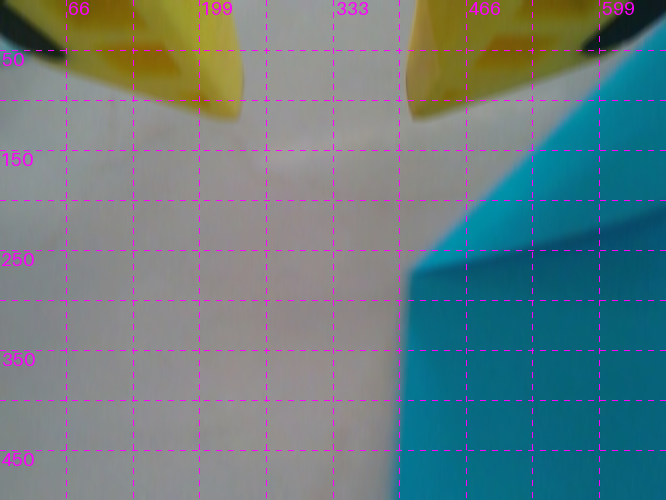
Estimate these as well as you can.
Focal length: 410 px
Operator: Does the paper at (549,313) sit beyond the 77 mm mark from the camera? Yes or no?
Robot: yes
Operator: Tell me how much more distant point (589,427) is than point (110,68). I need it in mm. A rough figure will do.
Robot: Depth-wise, point (589,427) exceeds point (110,68) by 45 mm.
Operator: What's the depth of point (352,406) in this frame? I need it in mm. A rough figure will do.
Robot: Seen from the camera, point (352,406) lies at a depth of 133 mm.
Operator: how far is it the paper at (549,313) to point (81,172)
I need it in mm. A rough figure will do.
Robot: The straight-line distance between the paper at (549,313) and point (81,172) is 213 mm.
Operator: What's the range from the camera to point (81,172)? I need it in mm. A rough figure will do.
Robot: Point (81,172) lies at roughly 201 mm from the camera.
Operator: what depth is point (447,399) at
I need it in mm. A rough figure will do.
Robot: Measured from the camera, point (447,399) is 124 mm away.
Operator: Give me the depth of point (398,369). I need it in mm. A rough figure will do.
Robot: The distance between the lens and point (398,369) is 131 mm.
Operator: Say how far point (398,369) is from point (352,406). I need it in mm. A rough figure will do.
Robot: The Euclidean distance from point (398,369) to point (352,406) measures 19 mm.
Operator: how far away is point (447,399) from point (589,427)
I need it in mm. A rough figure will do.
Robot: Taking depth into account, point (589,427) and point (447,399) are 38 mm apart.
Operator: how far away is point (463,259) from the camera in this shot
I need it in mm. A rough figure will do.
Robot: Judging by eye, point (463,259) is 133 mm from the camera.
